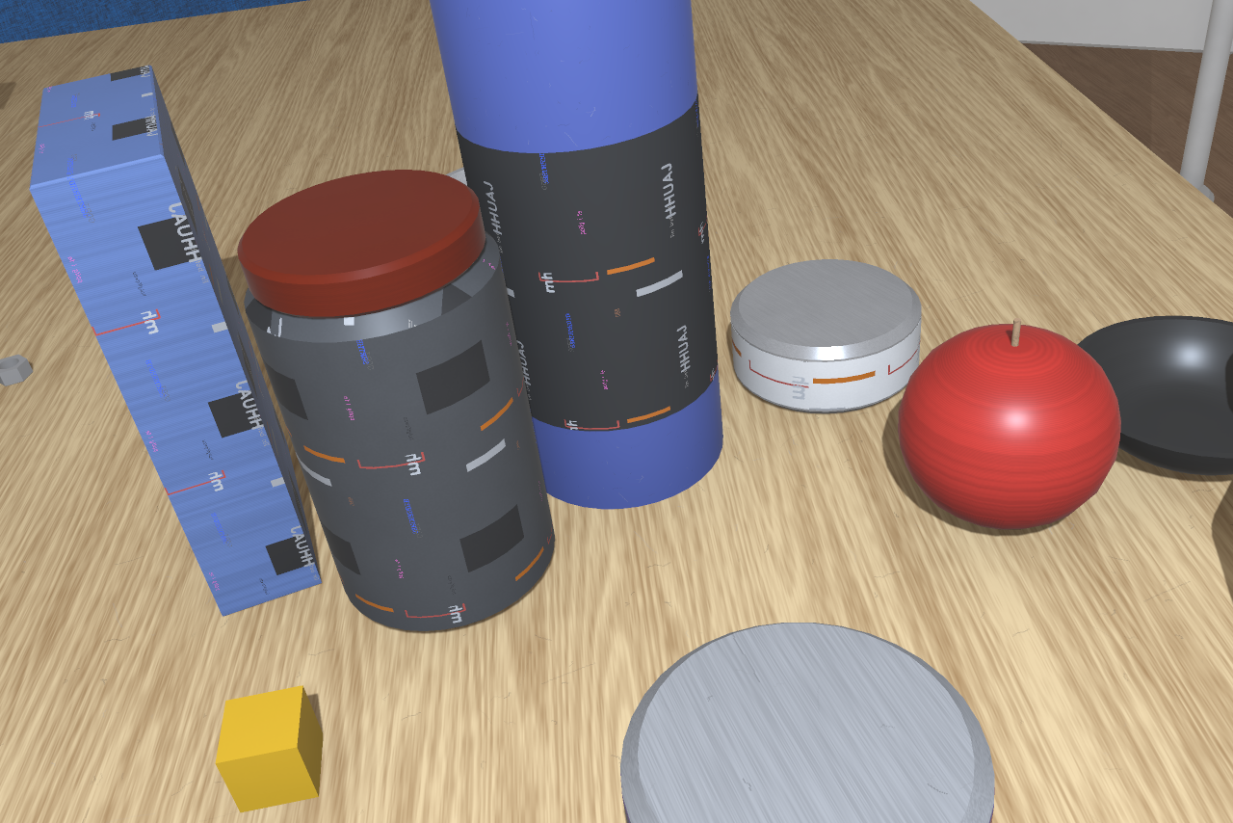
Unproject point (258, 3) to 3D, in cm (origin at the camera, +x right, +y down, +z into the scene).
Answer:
(-111.3, -126.9, 348.9)

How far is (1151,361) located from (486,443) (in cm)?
29.2

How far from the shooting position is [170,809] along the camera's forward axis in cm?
36.3

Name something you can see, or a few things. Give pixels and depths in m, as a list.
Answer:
- nut [14,370]: 0.594 m
- box [171,331]: 0.367 m

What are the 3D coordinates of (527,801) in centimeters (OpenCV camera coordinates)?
(-2.8, 12.2, 35.0)

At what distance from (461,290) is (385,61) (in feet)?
2.317

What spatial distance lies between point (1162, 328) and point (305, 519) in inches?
14.63

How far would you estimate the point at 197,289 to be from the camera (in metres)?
0.363

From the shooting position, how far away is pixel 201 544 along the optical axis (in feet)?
1.355

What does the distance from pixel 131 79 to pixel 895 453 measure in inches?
12.90

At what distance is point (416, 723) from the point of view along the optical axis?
380mm

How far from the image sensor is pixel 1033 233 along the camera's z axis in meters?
0.604

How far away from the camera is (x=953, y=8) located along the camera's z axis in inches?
36.30

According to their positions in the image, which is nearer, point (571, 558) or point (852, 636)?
point (852, 636)

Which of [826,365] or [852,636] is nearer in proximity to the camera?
[852,636]

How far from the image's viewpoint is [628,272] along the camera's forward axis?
397 mm

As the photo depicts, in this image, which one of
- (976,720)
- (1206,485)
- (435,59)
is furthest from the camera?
(435,59)

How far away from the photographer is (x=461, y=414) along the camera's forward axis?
36.2 cm
